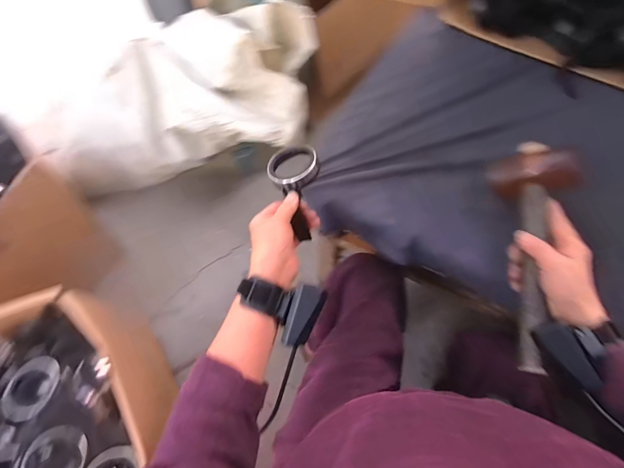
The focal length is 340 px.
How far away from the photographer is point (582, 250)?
387 millimetres

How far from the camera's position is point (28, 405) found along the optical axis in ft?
1.688

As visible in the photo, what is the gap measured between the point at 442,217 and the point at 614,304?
0.236 meters

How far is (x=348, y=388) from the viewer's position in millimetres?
491

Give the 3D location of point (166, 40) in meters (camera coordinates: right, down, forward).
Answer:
(-0.392, -0.521, 0.925)

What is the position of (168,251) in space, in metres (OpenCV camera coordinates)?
(-0.396, 0.048, 0.949)

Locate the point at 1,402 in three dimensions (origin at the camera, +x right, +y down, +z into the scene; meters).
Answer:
(-0.448, 0.243, 0.496)

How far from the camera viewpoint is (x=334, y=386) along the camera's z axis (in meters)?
0.496

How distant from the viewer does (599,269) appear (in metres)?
0.459

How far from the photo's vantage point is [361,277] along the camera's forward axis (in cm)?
52.9

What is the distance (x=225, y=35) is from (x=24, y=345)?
30.43 inches

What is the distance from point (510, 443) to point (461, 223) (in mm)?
289

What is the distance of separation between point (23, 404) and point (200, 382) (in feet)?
1.246

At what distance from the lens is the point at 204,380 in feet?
1.108

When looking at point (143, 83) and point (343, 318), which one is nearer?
point (343, 318)

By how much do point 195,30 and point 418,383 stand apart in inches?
41.43

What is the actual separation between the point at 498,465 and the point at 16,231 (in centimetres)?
84.2

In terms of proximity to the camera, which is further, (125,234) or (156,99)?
(125,234)

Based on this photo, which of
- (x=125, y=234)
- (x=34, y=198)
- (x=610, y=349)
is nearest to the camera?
(x=610, y=349)

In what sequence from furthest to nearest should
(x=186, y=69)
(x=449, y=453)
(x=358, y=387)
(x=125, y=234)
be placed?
(x=125, y=234) > (x=186, y=69) > (x=358, y=387) > (x=449, y=453)

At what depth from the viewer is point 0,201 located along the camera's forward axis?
655 millimetres

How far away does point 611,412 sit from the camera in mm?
339
